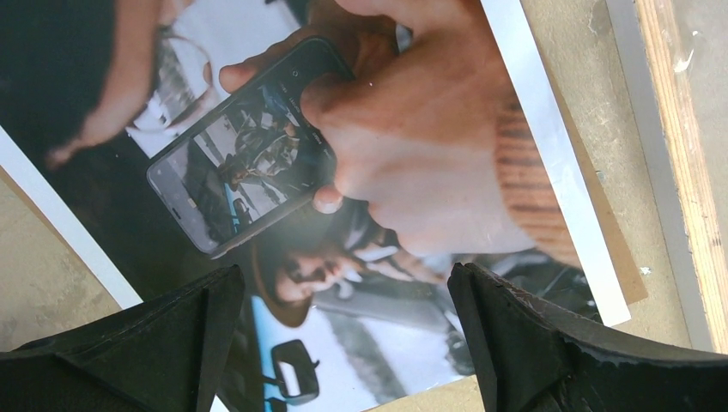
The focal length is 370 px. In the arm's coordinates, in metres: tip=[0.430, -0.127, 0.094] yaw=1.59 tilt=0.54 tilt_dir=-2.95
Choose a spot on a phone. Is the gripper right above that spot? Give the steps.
Phone: pixel (244, 169)
Where the gripper would land: (368, 215)
Offset right in the image ≈ -0.072 m
Offset up in the image ≈ 0.026 m
Image right, in the arm's axes = (cos(yaw), sin(yaw)) = (cos(1.59), sin(1.59)) = (-0.019, 1.000)
Image up, in the arm's axes = (-sin(yaw), cos(yaw)) = (-1.000, -0.019)
Move = offset right × image right + offset up × image up = -0.072 × (-0.019, 1.000) + 0.026 × (-1.000, -0.019) = (-0.025, -0.072) m
New position = tip + move = (0.430, -0.127) + (-0.025, -0.072) = (0.405, -0.199) m
Length of the move = √((-0.025)² + (-0.072)²) = 0.076 m
Lined up (within 0.02 m)? 0.076 ≥ 0.02, so no
